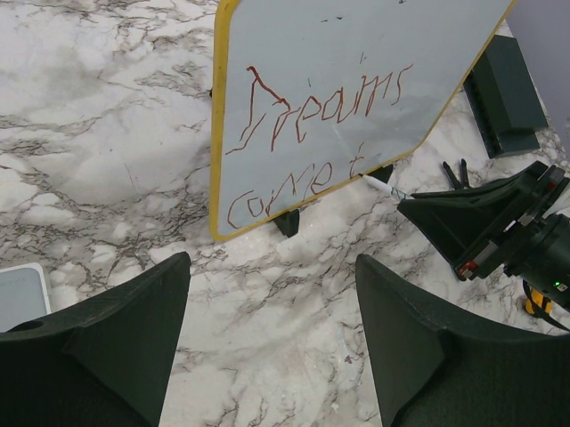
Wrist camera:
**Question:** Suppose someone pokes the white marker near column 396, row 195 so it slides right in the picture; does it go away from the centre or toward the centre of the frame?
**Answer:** away from the centre

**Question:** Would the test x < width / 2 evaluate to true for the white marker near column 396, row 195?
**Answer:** no

